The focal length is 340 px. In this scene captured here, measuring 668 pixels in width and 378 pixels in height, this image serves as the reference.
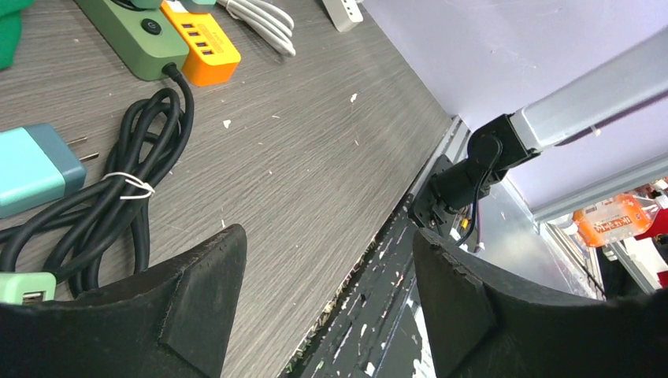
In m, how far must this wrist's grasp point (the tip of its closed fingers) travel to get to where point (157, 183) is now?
0.150

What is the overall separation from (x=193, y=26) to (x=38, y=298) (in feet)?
0.854

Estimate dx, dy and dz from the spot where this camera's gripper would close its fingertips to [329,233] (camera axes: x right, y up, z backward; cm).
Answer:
(-0.2, -2.6, -20.1)

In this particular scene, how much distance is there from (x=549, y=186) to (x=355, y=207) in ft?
1.901

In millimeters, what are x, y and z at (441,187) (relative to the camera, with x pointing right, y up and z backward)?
(158, 6, -498)

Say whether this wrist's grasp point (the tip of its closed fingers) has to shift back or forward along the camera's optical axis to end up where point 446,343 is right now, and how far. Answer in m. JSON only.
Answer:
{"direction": "back", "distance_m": 0.045}

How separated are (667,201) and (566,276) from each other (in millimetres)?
336

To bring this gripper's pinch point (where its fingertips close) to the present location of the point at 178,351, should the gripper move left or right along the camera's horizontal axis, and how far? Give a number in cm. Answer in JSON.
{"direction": "left", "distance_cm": 3.7}

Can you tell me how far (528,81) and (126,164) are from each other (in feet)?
2.360

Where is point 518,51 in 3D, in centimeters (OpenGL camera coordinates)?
(35.9, 27.1, -65.5)

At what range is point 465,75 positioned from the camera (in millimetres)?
717

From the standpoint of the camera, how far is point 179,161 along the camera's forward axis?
28.0 centimetres

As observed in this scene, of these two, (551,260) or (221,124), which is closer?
(221,124)

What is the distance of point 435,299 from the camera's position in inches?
4.52

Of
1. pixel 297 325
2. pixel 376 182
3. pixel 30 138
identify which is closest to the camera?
pixel 30 138

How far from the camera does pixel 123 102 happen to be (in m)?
0.271

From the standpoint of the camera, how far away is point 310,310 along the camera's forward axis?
29.4 cm

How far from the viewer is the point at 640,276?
112.4cm

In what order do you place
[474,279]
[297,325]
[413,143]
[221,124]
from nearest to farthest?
[474,279], [297,325], [221,124], [413,143]

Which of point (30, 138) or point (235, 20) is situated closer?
point (30, 138)

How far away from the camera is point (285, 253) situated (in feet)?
1.003

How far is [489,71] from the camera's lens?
692 millimetres

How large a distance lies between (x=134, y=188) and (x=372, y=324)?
9.45 inches

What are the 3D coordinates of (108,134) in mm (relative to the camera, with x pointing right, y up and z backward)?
(-168, 43, -252)

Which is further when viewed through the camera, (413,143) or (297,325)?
(413,143)

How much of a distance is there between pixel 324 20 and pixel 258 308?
480 mm

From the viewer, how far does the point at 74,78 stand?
0.255 m
